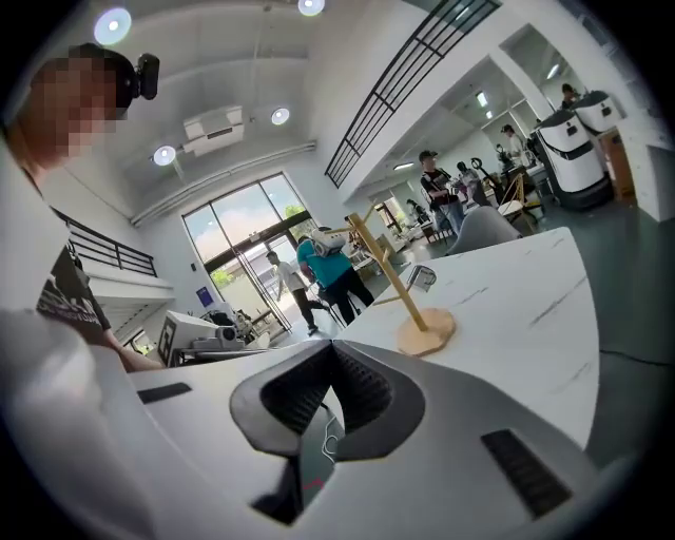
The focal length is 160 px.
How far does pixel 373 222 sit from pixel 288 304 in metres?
3.623

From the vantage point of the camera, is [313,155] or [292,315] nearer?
[292,315]

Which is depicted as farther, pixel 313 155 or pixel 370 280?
pixel 313 155

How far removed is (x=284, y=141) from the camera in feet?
13.382

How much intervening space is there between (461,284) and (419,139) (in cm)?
449.1

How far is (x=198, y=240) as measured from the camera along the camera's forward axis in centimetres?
358.8

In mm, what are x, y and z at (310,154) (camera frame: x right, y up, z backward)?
(-851, 4017, -4831)

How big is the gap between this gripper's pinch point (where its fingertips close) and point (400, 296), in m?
0.293

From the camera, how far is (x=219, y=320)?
10.641 feet

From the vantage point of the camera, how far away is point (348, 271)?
207.4 cm

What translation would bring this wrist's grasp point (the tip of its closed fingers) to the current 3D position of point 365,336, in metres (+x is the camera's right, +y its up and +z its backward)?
(0.109, -0.173, -0.398)

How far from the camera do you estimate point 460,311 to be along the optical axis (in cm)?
33.1

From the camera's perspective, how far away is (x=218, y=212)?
387.6 centimetres

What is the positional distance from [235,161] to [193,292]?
366.7cm

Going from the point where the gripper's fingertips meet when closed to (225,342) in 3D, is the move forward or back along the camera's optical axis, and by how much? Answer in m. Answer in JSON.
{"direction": "forward", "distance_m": 0.070}

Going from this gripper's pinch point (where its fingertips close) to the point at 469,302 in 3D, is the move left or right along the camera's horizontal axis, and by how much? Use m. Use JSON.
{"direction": "right", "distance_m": 0.353}

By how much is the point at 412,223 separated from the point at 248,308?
232.43 inches

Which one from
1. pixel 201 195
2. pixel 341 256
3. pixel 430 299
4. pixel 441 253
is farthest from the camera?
pixel 201 195

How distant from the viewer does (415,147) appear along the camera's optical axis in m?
3.340

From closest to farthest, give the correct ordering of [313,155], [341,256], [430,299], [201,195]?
[430,299] → [341,256] → [201,195] → [313,155]

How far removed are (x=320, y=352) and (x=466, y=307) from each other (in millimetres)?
415

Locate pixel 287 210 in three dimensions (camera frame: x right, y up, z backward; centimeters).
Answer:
(-147.6, 183.2, -466.9)

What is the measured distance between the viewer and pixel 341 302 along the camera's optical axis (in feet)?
6.877

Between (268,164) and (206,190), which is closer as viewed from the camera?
(206,190)

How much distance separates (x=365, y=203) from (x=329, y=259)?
4121mm

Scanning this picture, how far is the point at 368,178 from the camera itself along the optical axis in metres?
4.265

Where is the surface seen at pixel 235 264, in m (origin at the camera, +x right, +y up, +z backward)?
(-2.730, 0.143, -3.975)
